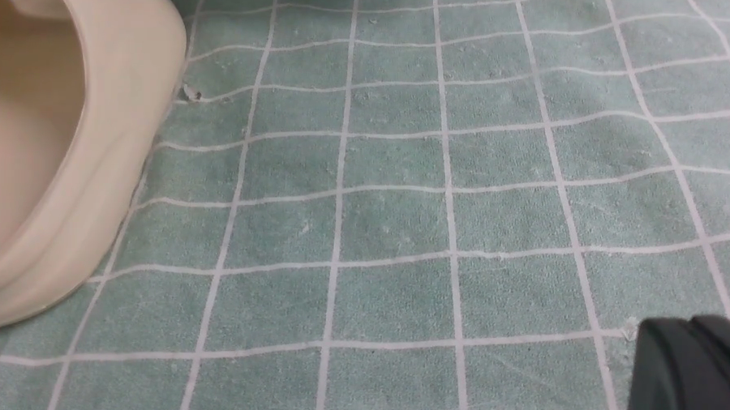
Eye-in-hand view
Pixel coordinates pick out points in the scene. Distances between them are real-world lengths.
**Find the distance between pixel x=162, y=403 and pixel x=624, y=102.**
~24.4 cm

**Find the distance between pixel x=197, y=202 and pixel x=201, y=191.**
~0.7 cm

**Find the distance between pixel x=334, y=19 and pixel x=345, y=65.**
~5.0 cm

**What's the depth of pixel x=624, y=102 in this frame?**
~34.9 cm

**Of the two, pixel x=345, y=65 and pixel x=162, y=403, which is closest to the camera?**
pixel x=162, y=403

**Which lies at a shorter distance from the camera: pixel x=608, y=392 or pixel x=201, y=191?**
pixel x=608, y=392

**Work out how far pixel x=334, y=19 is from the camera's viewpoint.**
~43.4 cm

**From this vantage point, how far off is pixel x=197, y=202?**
~33.5 cm

